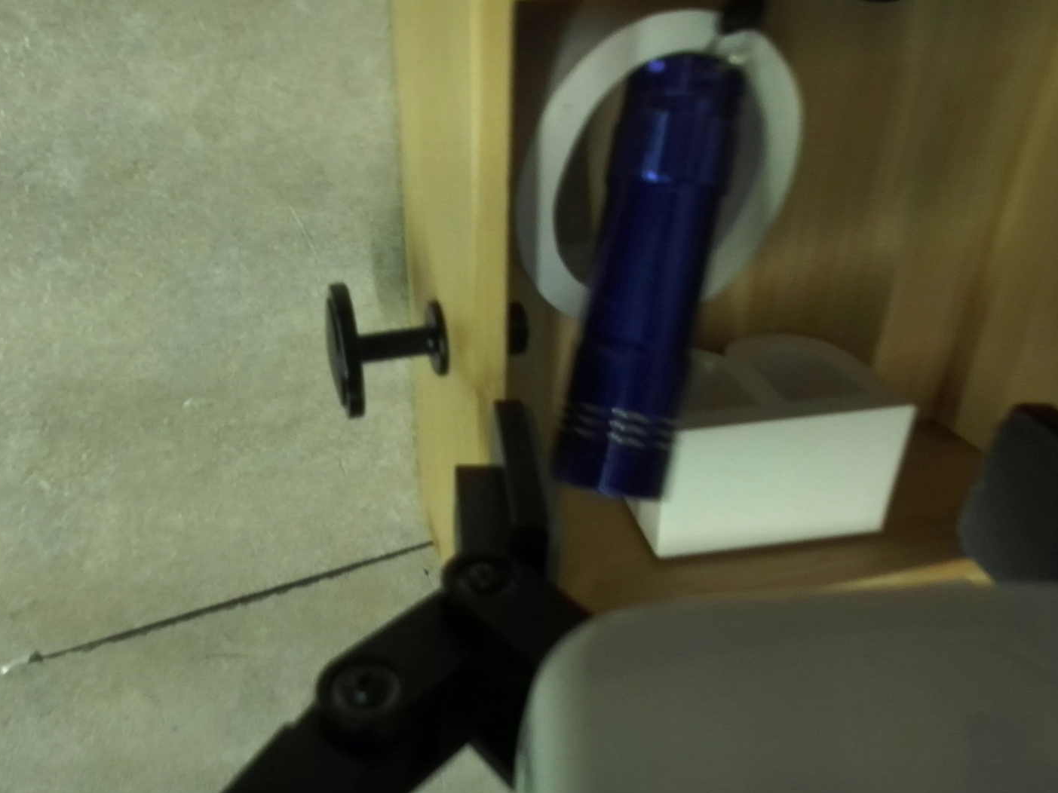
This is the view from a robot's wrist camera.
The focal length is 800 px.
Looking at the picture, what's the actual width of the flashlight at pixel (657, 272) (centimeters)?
roughly 2.1 centimeters

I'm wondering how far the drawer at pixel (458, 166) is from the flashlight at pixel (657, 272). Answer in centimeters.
roughly 4.5 centimeters

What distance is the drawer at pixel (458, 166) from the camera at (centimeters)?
roughly 14.2 centimeters

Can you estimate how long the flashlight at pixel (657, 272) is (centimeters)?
roughly 8.6 centimeters

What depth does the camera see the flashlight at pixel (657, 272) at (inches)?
roughly 6.2 inches

